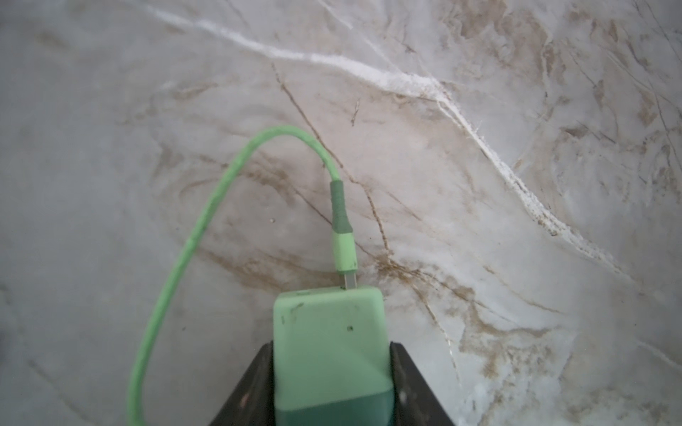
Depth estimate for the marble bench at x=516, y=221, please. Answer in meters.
Roughly 0.135 m
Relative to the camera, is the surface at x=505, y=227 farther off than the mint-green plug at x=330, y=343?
Yes
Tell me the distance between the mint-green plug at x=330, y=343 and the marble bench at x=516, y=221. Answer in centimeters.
Roughly 12.4 cm
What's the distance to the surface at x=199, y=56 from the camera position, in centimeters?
Roughly 10.1 cm
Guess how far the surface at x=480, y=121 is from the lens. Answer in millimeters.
Roughly 136 mm
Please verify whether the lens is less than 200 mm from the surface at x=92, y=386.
Yes
